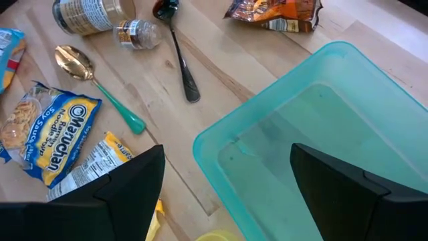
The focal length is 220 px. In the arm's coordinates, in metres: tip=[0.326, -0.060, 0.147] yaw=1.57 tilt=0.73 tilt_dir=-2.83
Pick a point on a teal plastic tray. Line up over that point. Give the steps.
Teal plastic tray: pixel (321, 100)
Spot straight below the gripper: (257, 176)
Gap right in the picture ≈ 0.081 m
Gap up in the picture ≈ 0.088 m
Picture right, in the arm's axes = (cos(yaw), sin(yaw)) = (cos(1.57), sin(1.57)) = (0.001, 1.000)
Picture up, in the arm's axes = (-sin(yaw), cos(yaw)) = (-1.000, 0.001)
Move = gap right × picture right + gap up × picture up = 0.081 × (0.001, 1.000) + 0.088 × (-1.000, 0.001) = (-0.088, 0.081) m
New position = tip + move = (0.326, -0.060) + (-0.088, 0.081) = (0.238, 0.021) m
Length of the move = √((-0.088)² + 0.081²) = 0.120 m
Already lined up (within 0.02 m)? 0.120 ≥ 0.02, so no
